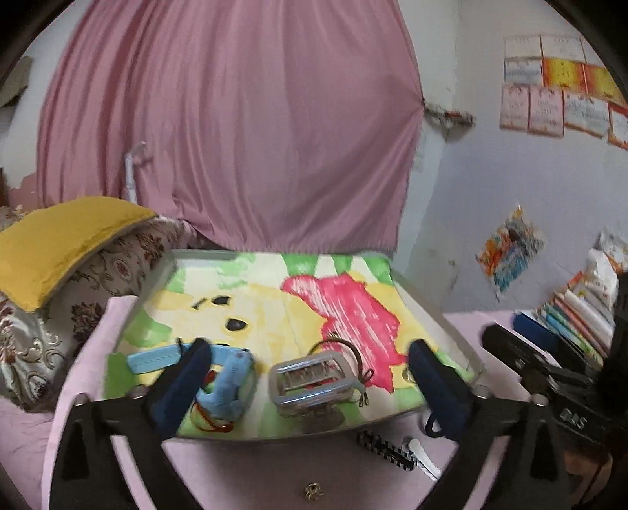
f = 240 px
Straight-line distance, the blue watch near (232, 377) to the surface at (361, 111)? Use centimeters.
127.5cm

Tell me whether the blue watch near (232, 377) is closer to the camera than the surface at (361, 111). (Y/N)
Y

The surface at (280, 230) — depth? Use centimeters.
129.1cm

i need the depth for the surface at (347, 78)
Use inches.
35.3in

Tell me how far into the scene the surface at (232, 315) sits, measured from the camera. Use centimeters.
25.7cm

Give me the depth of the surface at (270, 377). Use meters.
0.166m

